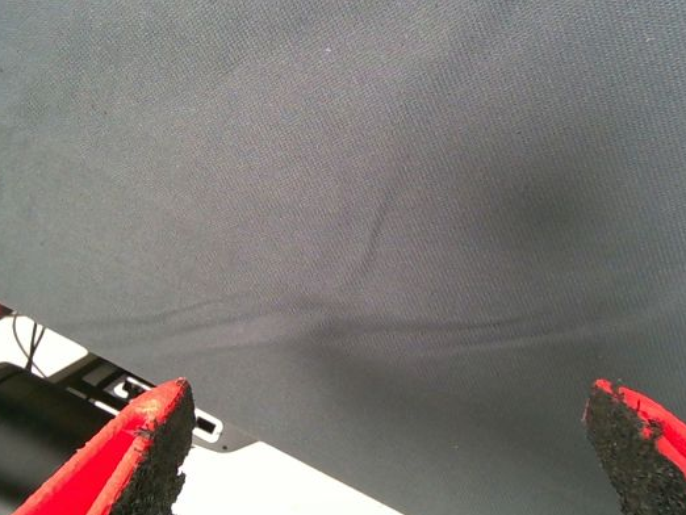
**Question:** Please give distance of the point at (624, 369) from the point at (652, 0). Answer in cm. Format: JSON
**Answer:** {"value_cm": 9.8}

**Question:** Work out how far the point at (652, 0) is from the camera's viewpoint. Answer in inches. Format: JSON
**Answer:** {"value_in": 4.5}

